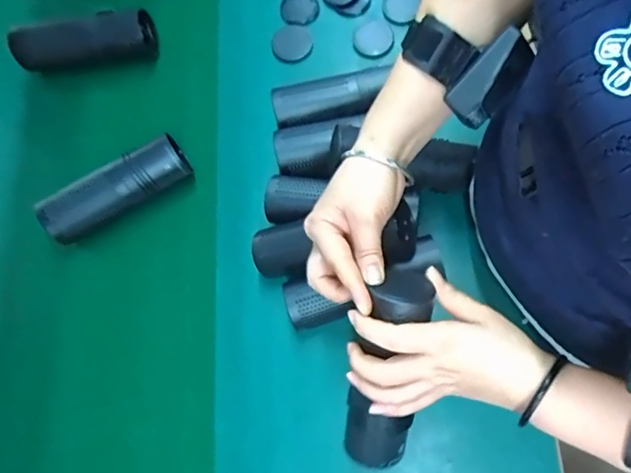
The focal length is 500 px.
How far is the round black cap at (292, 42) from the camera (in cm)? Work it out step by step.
Edges: (271, 44), (313, 44)
Real span ~ 5.3 cm
Span in pixels = 313 - 271 = 42 px
Depth = focal length * real span / span in pixels = 500 * 5.3 / 42 = 63.1 cm
